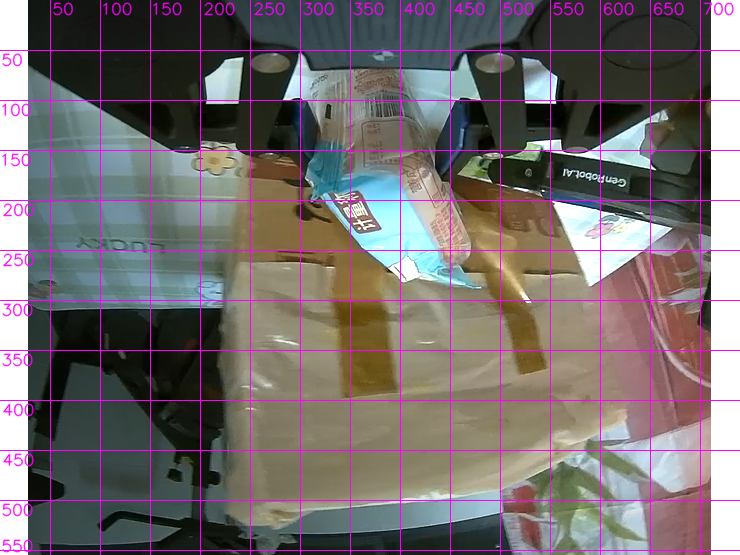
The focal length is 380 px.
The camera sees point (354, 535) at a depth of 48.8 inches.
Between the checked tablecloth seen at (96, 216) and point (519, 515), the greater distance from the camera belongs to point (519, 515).
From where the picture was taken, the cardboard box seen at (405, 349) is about 7.7 inches away.
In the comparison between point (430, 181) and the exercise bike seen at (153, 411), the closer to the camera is point (430, 181).
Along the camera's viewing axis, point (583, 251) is 18.8 inches out.
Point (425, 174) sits 4.6 inches from the camera.
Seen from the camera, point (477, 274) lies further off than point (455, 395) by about 1.9 inches.
